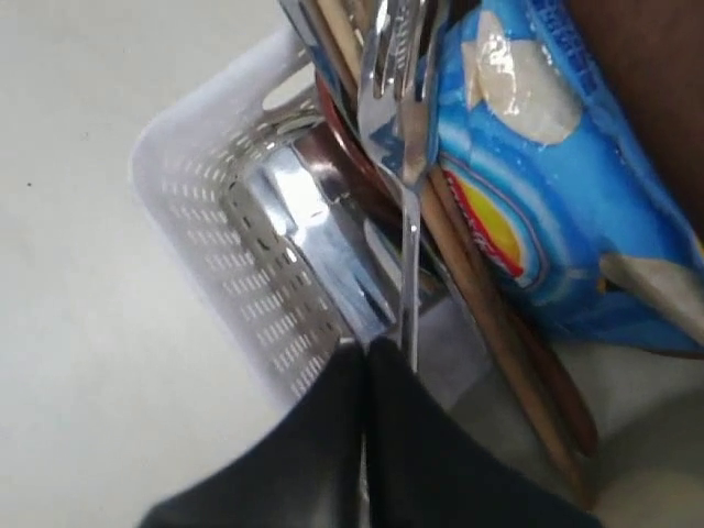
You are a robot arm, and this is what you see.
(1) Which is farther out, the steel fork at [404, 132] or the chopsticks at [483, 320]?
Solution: the chopsticks
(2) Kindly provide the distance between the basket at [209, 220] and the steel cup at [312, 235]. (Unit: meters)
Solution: 0.04 metres
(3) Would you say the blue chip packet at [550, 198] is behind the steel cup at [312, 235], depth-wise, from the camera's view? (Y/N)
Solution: N
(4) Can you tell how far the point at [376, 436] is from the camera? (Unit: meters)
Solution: 0.08 metres
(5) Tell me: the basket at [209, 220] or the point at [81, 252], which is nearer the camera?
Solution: the basket at [209, 220]
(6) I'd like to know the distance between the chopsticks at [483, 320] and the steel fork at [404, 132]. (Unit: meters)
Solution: 0.07 metres
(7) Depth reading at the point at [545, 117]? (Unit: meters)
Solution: 0.14 metres
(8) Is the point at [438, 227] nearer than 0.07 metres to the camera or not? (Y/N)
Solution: N
